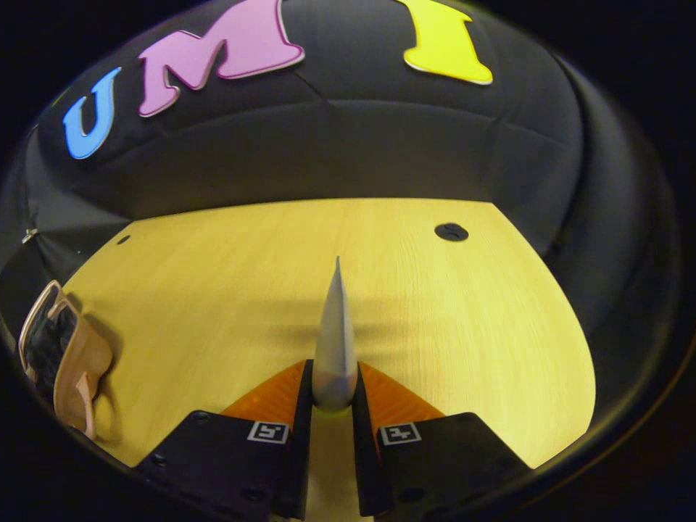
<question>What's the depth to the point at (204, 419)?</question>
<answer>5.5 cm.</answer>
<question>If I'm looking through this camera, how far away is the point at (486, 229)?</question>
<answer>33.5 cm.</answer>
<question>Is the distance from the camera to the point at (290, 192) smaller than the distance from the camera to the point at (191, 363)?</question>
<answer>Nope.</answer>
